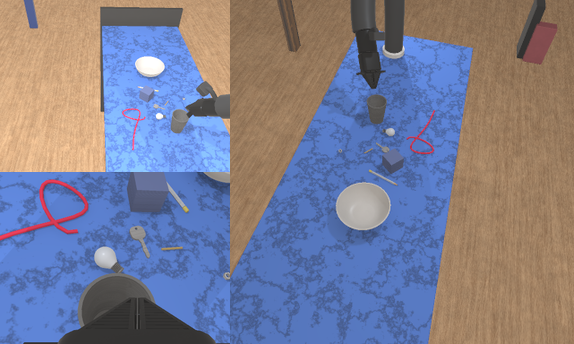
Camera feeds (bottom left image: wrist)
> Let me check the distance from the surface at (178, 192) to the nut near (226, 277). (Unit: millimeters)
Around 167 millimetres, point to point.
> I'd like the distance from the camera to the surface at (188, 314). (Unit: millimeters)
Looks like 278 millimetres.
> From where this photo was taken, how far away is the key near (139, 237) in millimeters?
That's 319 millimetres.
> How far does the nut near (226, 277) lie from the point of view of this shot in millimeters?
Its depth is about 305 millimetres.
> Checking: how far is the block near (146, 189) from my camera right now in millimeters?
That's 304 millimetres.
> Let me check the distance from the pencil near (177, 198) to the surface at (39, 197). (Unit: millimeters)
Around 214 millimetres.
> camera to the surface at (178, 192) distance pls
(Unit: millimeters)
Depth: 377 millimetres.
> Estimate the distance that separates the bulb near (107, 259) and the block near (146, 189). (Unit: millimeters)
115 millimetres
